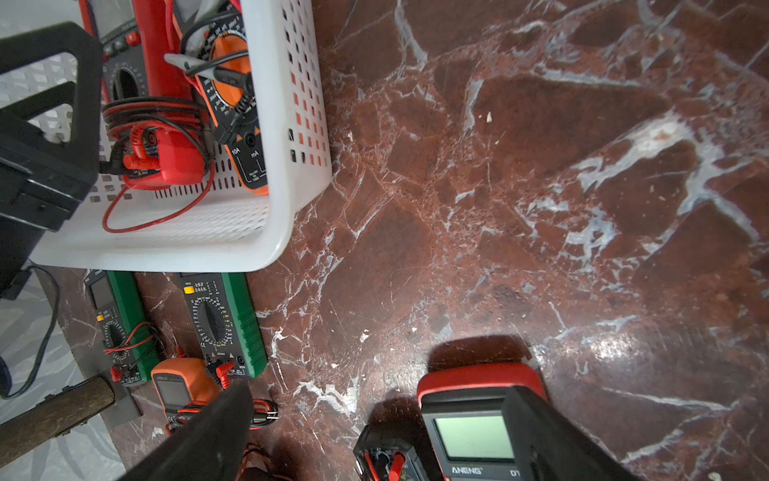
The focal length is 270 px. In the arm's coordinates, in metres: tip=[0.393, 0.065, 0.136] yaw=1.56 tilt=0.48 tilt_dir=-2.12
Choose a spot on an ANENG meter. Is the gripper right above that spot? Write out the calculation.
ANENG meter: at (463, 395)
Going straight down, the gripper lands at: (444, 276)
Error right in the picture ~ 0.023 m
Error up in the picture ~ -0.071 m
Picture right, in the arm's axes = (cos(yaw), sin(yaw)) = (cos(1.56), sin(1.56)) = (0.011, 1.000)
Picture up, in the arm's axes = (-sin(yaw), cos(yaw)) = (-1.000, 0.011)
Move = error right * picture right + error up * picture up = 0.023 * (0.011, 1.000) + (-0.071) * (-1.000, 0.011) = (0.071, 0.022) m
New position = tip + move = (0.393, 0.065) + (0.071, 0.022) = (0.464, 0.087) m
Length of the move = sqrt(0.071**2 + 0.022**2) = 0.074 m
Lined up (within 0.02 m)? 0.074 >= 0.02, so no
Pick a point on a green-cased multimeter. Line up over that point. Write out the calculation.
Green-cased multimeter: at (217, 296)
Going straight down, the gripper lands at: (444, 276)
Error right in the picture ~ -0.229 m
Error up in the picture ~ -0.046 m
Picture right, in the arm's axes = (cos(yaw), sin(yaw)) = (cos(1.56), sin(1.56)) = (0.011, 1.000)
Picture up, in the arm's axes = (-sin(yaw), cos(yaw)) = (-1.000, 0.011)
Move = error right * picture right + error up * picture up = -0.229 * (0.011, 1.000) + (-0.046) * (-1.000, 0.011) = (0.043, -0.230) m
New position = tip + move = (0.393, 0.065) + (0.043, -0.230) = (0.436, -0.165) m
Length of the move = sqrt(0.043**2 + (-0.230)**2) = 0.234 m
Lined up before moving (within 0.02 m)? 0.234 >= 0.02, so no
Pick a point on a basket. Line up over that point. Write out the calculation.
Basket: at (206, 243)
Going straight down, the gripper lands at: (444, 276)
Error right in the picture ~ -0.129 m
Error up in the picture ~ 0.032 m
Picture right, in the arm's axes = (cos(yaw), sin(yaw)) = (cos(1.56), sin(1.56)) = (0.011, 1.000)
Picture up, in the arm's axes = (-sin(yaw), cos(yaw)) = (-1.000, 0.011)
Move = error right * picture right + error up * picture up = -0.129 * (0.011, 1.000) + 0.032 * (-1.000, 0.011) = (-0.033, -0.129) m
New position = tip + move = (0.393, 0.065) + (-0.033, -0.129) = (0.360, -0.064) m
Length of the move = sqrt((-0.033)**2 + (-0.129)**2) = 0.133 m
Lined up before moving (within 0.02 m)? 0.133 >= 0.02, so no
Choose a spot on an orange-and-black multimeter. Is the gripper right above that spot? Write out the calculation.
Orange-and-black multimeter: at (185, 385)
Going straight down, the gripper lands at: (444, 276)
Error right in the picture ~ -0.284 m
Error up in the picture ~ -0.155 m
Picture right, in the arm's axes = (cos(yaw), sin(yaw)) = (cos(1.56), sin(1.56)) = (0.011, 1.000)
Picture up, in the arm's axes = (-sin(yaw), cos(yaw)) = (-1.000, 0.011)
Move = error right * picture right + error up * picture up = -0.284 * (0.011, 1.000) + (-0.155) * (-1.000, 0.011) = (0.152, -0.286) m
New position = tip + move = (0.393, 0.065) + (0.152, -0.286) = (0.545, -0.221) m
Length of the move = sqrt(0.152**2 + (-0.286)**2) = 0.324 m
Lined up (within 0.02 m)? 0.324 >= 0.02, so no
